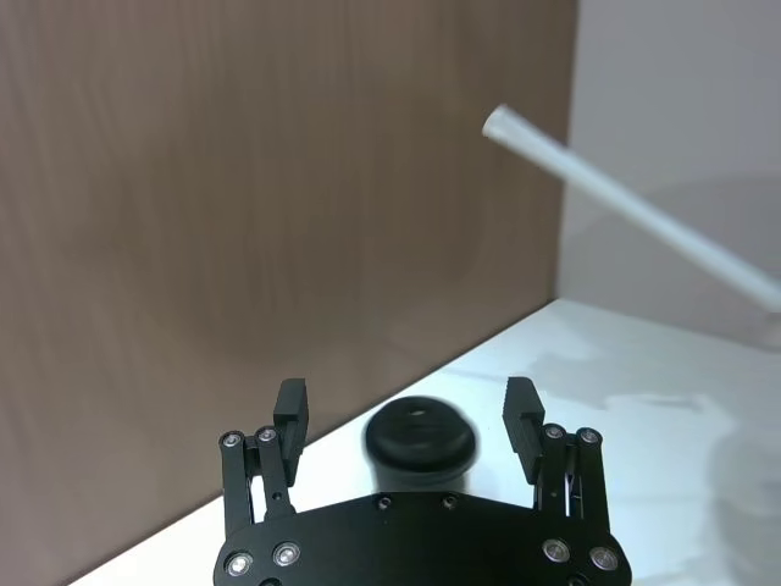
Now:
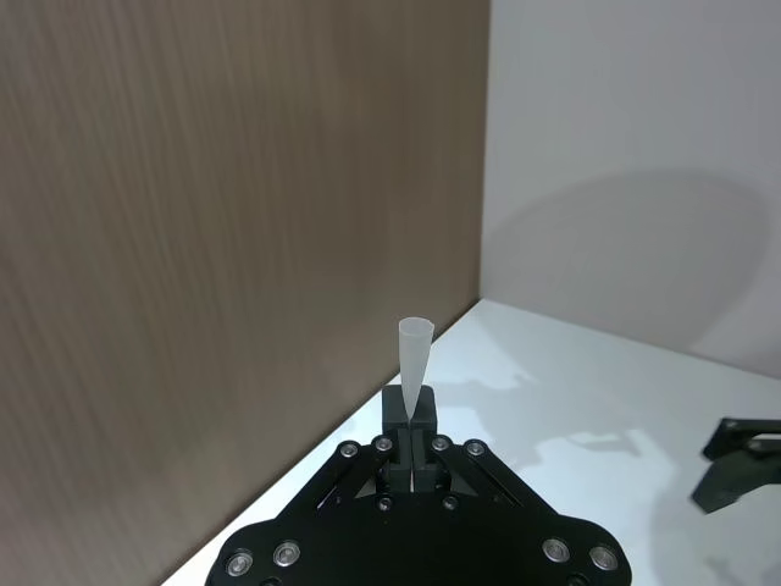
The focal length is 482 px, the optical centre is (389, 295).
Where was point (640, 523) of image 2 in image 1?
[699, 456]
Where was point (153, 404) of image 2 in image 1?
[308, 300]
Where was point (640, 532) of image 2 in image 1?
[699, 462]
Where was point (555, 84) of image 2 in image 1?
[633, 102]
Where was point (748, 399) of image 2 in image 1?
out of view
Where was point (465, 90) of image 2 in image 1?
[553, 106]
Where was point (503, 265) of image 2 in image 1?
[580, 265]
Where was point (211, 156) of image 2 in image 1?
[369, 123]
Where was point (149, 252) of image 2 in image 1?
[323, 183]
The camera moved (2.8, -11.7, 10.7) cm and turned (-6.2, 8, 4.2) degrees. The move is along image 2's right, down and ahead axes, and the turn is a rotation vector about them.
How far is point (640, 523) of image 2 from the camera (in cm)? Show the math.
In image 1: (699, 456)
Lens distortion: small
Corrected for the turn = (699, 456) rotated by (6.2, -8, -4.2) degrees = (613, 372)
Shift in y = 372 - 523 = -151 px
Pixels from centre = 372 - 295 = 77 px
Depth = (focal length · move down - pixels from centre · move ahead) / shift = (482 · (-11.7) - 77 · 10.7) / (-151) = (-5639.4 - 823.9) / (-151) = -6463.3 / (-151) = 42.8 cm
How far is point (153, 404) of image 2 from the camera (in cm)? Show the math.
In image 1: (308, 300)
Lens distortion: small
Corrected for the turn = (308, 300) rotated by (6.2, -8, -4.2) degrees = (235, 256)
Shift in y = 256 - 404 = -148 px
Pixels from centre = 256 - 295 = -39 px
Depth = (focal length · move down - pixels from centre · move ahead) / shift = (482 · (-11.7) - (-39) · 10.7) / (-148) = (-5639.4 - (-417.3)) / (-148) = -5222.1 / (-148) = 35.3 cm
